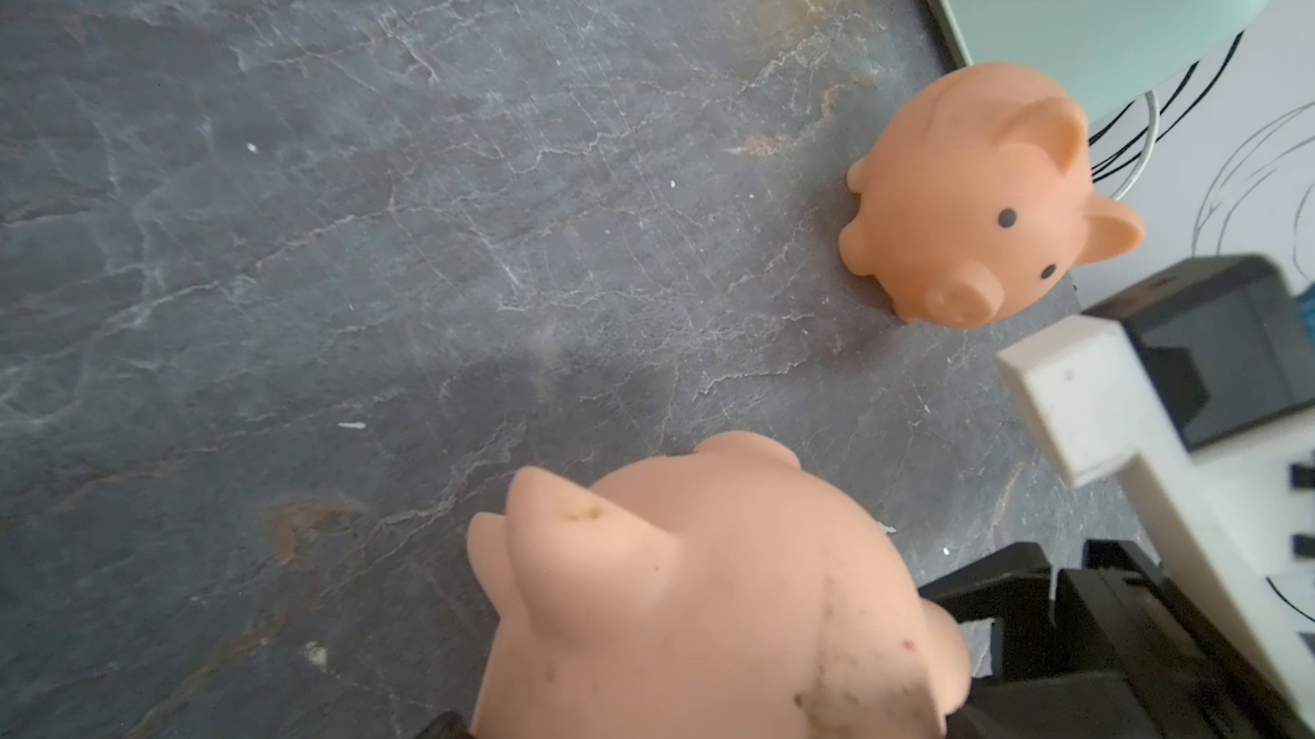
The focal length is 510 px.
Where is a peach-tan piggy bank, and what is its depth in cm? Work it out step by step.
Position in the image: (984, 211)
Edges: (914, 97), (1029, 304)
Span in the image = √((1029 − 914)² + (304 − 97)²) = 237 px
True span ≈ 10.7 cm
Distance = focal length × true span / span in the image = 510 × 10.7 / 237 = 23.0 cm
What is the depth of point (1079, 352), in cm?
10.6
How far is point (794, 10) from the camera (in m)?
0.30
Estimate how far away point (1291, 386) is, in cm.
9.6
